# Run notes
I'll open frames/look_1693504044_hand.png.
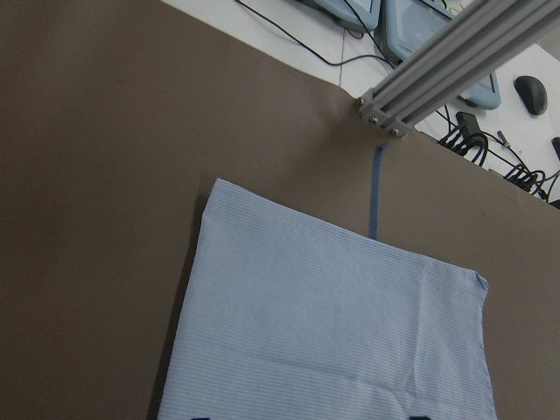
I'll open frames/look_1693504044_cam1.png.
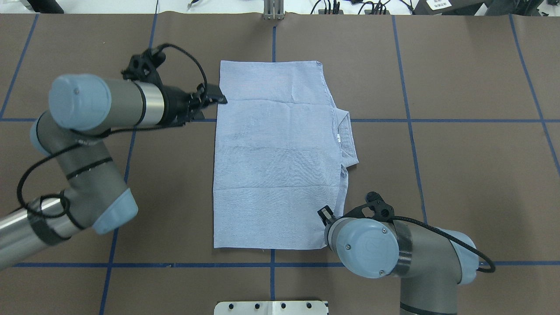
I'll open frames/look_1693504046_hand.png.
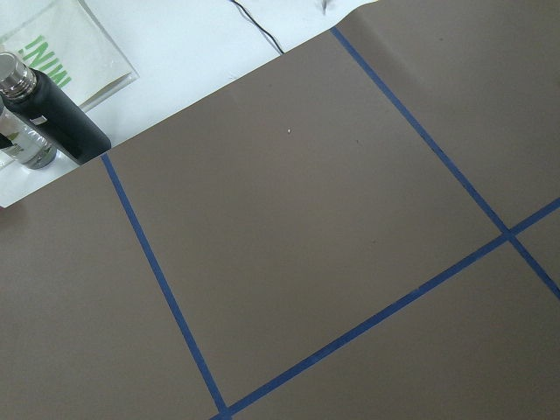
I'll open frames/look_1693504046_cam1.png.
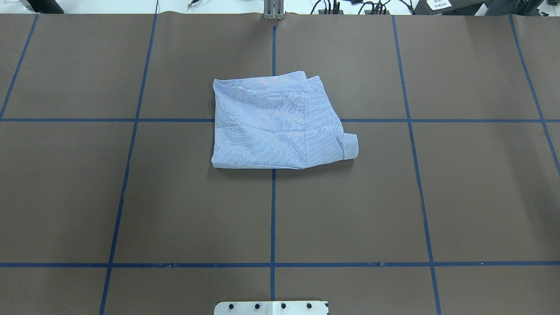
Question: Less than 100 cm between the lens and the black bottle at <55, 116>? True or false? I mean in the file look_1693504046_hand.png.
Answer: true

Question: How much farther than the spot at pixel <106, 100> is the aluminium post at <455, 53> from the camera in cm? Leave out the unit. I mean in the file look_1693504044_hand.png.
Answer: 5.1

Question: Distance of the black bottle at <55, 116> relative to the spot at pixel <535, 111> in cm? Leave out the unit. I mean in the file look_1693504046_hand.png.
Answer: 66.7

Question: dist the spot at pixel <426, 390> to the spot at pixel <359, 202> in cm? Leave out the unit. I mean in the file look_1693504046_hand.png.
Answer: 23.4

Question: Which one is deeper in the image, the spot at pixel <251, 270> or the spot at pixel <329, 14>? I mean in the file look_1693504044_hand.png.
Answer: spot at pixel <329, 14>

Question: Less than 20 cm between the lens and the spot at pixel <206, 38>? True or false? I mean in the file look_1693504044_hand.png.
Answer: false

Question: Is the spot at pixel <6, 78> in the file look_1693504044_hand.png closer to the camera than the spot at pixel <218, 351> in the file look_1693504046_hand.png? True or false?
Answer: true

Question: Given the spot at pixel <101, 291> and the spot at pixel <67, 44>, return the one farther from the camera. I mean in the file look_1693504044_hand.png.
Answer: spot at pixel <67, 44>

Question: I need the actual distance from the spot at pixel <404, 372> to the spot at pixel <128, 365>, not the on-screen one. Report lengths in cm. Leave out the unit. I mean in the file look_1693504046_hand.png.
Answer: 32.8

